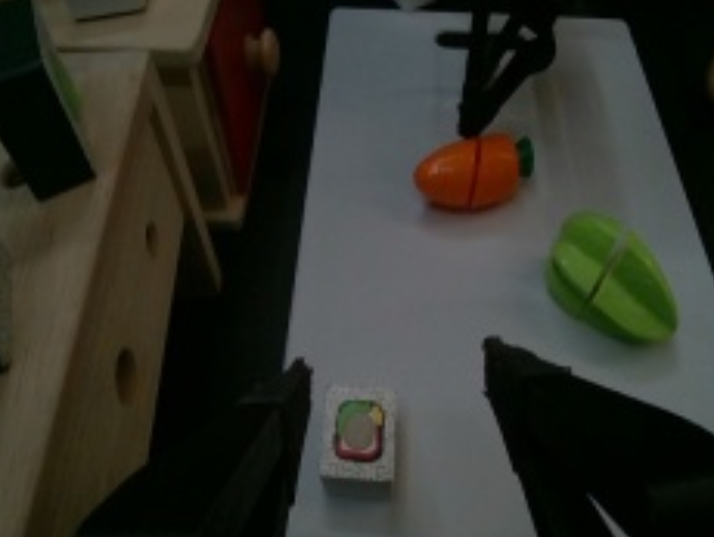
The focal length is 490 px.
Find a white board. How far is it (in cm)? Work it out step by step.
Position in the image: (395, 299)
Opposite edges: (296, 282), (712, 282)
Size in the image = 712 - 296 = 416 px
Real size ≈ 25.1 cm
Distance = focal length · real size / size in the image = 490 · 25.1 / 416 = 29.6 cm
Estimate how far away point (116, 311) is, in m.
0.171
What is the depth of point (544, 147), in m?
0.340
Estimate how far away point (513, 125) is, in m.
0.348
